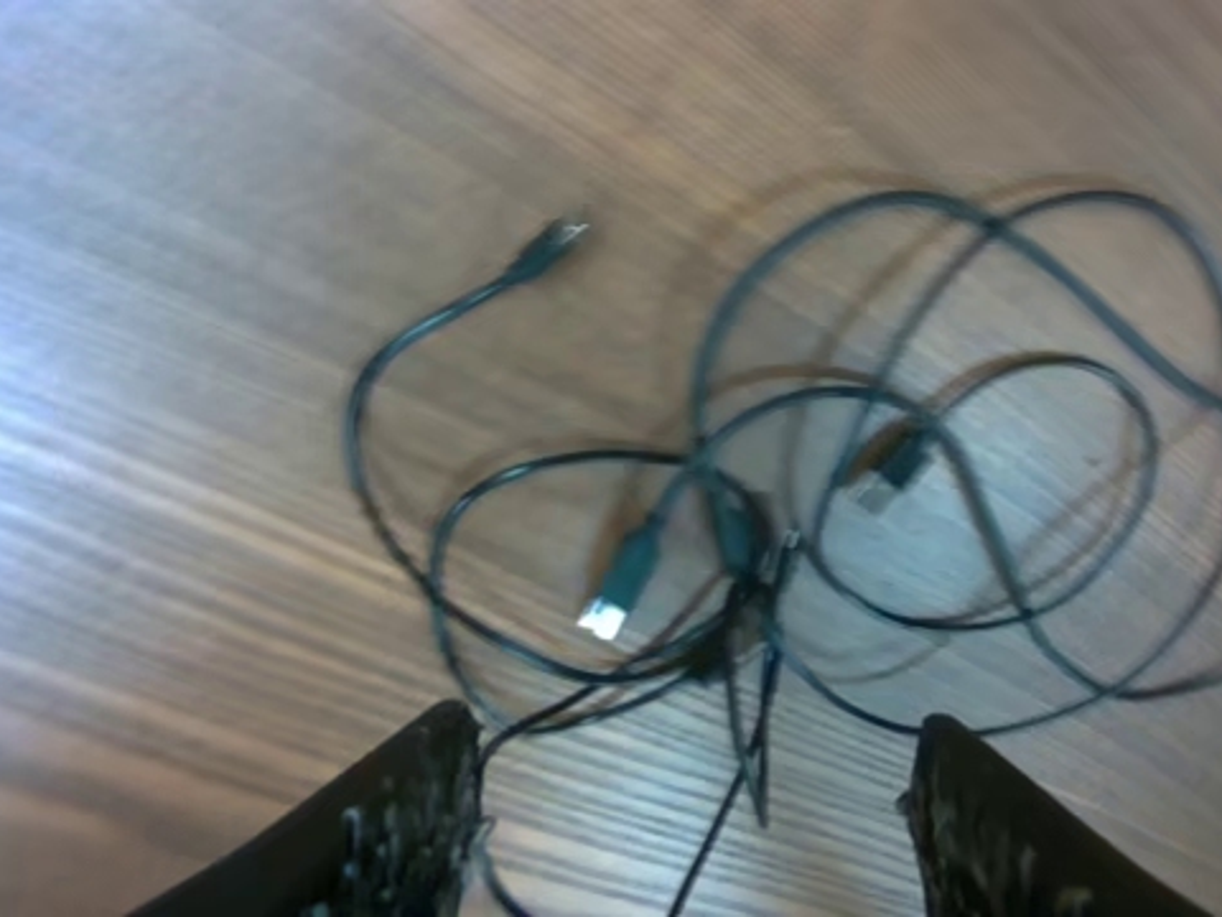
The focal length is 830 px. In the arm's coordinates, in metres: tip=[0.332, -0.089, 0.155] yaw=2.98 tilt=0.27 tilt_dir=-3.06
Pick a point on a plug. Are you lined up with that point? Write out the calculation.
Plug: at (894, 457)
Where the gripper would land: (558, 360)
Gap right in the image ≈ 0.114 m
Gap up in the image ≈ -0.041 m
Image right, in the arm's axes = (cos(yaw), sin(yaw)) = (cos(2.98), sin(2.98)) = (-0.987, 0.161)
Image up, in the arm's axes = (-sin(yaw), cos(yaw)) = (-0.161, -0.987)
Move = gap right · image right + gap up · image up = 0.114 · (-0.987, 0.161) + (-0.041) · (-0.161, -0.987) = (-0.106, 0.059) m
New position = tip + move = (0.332, -0.089) + (-0.106, 0.059) = (0.226, -0.030) m
Distance to move = √((-0.106)² + 0.059²) = 0.121 m
Lined up (within 0.02 m)? 0.121 ≥ 0.02, so no
